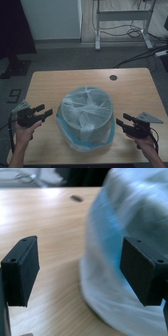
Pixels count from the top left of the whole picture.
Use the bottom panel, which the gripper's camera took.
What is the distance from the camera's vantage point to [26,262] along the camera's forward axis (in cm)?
8.1

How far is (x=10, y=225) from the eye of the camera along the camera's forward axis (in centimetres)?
34.1

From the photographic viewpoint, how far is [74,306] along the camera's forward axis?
25.7 centimetres

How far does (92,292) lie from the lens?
26.0 cm

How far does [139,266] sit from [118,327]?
0.622 ft

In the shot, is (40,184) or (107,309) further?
(40,184)

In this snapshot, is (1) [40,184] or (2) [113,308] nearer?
(2) [113,308]

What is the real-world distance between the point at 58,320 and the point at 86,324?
0.150ft

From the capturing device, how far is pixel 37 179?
1.955 m

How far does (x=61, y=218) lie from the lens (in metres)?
0.434

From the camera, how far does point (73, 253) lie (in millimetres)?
347

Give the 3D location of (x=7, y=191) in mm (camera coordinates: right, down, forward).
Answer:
(-231, -183, 438)

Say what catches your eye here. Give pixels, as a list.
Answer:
- bag (154, 238)

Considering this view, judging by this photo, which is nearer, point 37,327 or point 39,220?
point 37,327

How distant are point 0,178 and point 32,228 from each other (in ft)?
6.017

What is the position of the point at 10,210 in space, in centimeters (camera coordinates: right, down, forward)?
(-19.1, -10.8, 37.8)

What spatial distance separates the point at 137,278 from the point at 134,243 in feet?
0.072

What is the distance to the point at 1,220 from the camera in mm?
341
